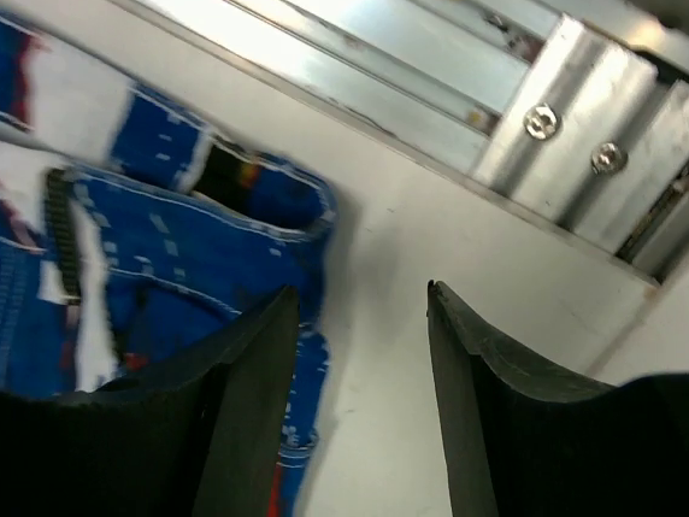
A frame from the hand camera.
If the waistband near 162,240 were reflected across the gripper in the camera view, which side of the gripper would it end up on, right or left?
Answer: right
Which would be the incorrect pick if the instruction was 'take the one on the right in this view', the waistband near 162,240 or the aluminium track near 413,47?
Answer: the waistband
